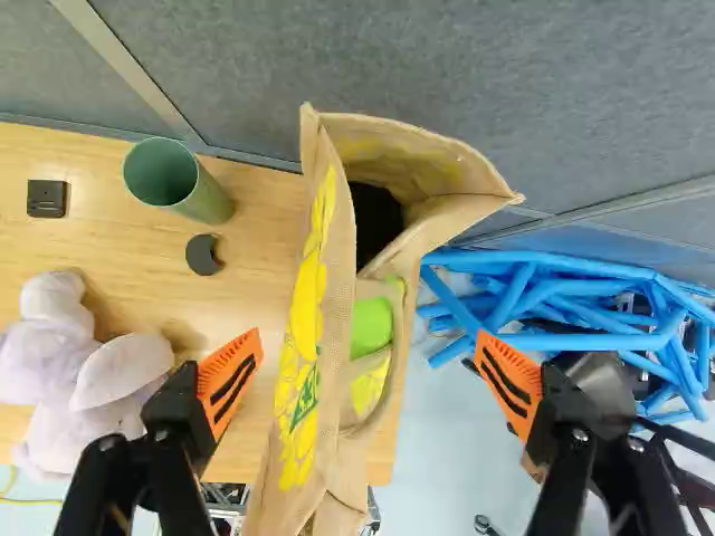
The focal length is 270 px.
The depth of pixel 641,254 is 1.0 m.
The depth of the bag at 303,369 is 0.4 m.
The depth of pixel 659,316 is 1.2 m.
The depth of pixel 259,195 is 0.5 m.
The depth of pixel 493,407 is 1.4 m.
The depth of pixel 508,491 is 1.4 m.
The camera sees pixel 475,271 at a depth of 1.2 m.
